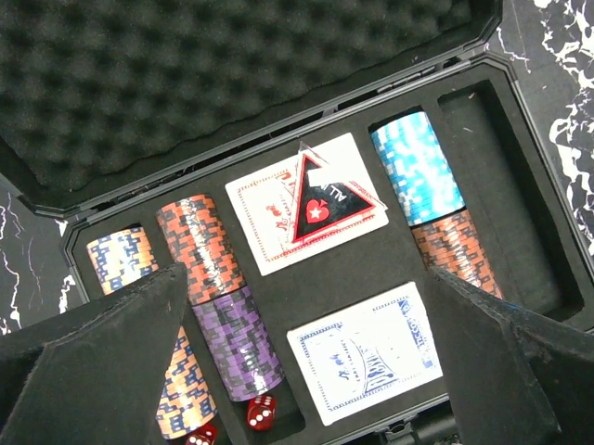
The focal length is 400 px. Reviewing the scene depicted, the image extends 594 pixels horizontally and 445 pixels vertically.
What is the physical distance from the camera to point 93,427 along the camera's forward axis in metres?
0.087

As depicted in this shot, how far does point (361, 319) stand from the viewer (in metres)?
0.260

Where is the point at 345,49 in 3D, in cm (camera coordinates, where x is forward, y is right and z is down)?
(26.6, 3.3, -11.5)

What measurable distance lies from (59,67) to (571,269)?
0.347m

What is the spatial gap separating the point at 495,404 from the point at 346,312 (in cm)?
17.1

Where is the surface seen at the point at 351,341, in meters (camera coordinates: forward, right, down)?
(0.260, 0.036, 0.078)

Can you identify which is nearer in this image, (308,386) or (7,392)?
(7,392)

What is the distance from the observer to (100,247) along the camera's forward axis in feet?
0.851

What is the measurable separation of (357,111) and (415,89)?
1.66 inches

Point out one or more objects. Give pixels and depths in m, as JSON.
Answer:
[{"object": "red deck", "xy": [269, 232], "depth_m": 0.263}, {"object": "blue deck", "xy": [365, 352], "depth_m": 0.259}]

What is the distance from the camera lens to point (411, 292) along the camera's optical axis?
10.19 inches

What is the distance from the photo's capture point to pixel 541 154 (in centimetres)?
26.5

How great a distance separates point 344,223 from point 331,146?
0.168 ft

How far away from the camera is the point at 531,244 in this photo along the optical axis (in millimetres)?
286

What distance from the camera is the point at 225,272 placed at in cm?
25.8

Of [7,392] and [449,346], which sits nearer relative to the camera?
[7,392]

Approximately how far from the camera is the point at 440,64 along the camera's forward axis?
0.270m

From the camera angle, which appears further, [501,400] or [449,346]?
[449,346]
